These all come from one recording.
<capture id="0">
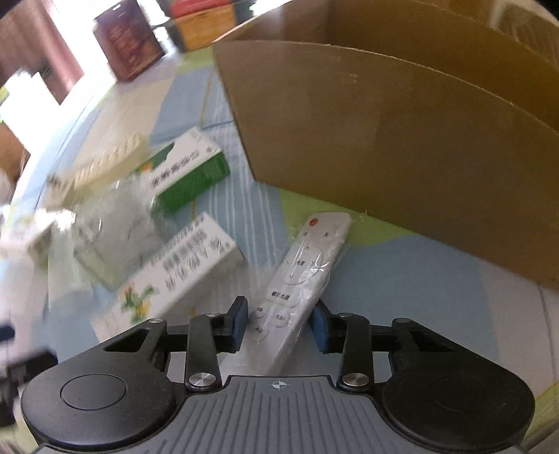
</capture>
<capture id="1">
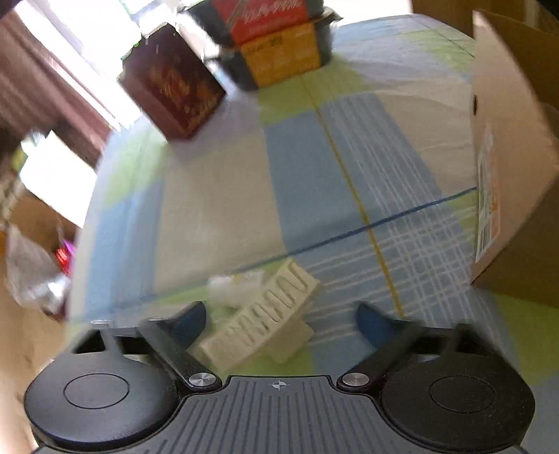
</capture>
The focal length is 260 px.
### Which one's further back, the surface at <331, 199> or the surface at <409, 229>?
surface at <331, 199>

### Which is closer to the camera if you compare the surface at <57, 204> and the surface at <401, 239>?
surface at <401, 239>

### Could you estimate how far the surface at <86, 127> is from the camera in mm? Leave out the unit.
1017

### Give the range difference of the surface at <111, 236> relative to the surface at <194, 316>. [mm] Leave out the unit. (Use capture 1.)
173

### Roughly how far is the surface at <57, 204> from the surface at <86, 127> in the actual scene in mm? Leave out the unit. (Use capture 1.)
560

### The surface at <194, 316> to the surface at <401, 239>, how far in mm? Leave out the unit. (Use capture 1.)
140

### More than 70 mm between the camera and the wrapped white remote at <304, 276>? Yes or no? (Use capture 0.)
yes

